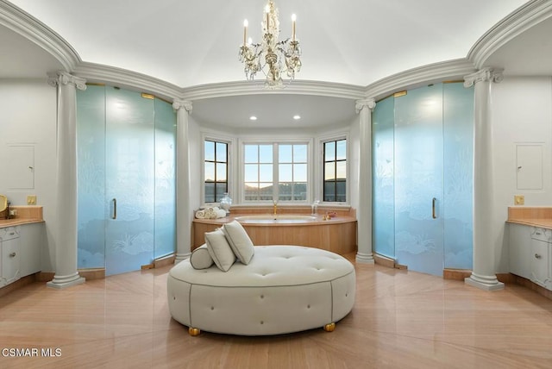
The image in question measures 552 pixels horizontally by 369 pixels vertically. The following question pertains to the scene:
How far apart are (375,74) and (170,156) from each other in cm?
342

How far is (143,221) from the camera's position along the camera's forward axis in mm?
3850

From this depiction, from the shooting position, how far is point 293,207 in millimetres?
5852

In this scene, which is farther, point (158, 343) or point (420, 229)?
point (420, 229)

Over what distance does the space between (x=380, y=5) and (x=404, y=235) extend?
309cm

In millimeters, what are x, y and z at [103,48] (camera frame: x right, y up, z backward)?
(-2212, 1746, -3424)

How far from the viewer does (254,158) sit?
6.05 meters

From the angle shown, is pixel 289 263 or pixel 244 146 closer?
pixel 289 263

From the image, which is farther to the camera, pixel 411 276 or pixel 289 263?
pixel 411 276

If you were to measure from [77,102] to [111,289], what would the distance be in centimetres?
236

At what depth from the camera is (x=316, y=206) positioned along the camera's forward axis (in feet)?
18.9

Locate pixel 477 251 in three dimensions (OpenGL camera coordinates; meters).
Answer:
(2.44, -0.81, -3.22)

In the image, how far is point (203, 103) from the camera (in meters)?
4.30

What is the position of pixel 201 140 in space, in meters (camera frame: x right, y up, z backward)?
(-1.50, 0.89, -5.35)

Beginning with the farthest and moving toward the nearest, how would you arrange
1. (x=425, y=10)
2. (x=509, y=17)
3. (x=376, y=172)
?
(x=376, y=172), (x=425, y=10), (x=509, y=17)

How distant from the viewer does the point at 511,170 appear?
10.9 feet

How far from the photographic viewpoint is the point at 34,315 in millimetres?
2436

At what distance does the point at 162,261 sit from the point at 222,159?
8.27 ft

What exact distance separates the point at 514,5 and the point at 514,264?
2.85m

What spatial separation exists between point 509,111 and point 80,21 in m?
5.28

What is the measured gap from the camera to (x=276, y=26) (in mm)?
2354

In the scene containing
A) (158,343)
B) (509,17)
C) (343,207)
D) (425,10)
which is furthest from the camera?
(343,207)

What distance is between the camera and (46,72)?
3211mm
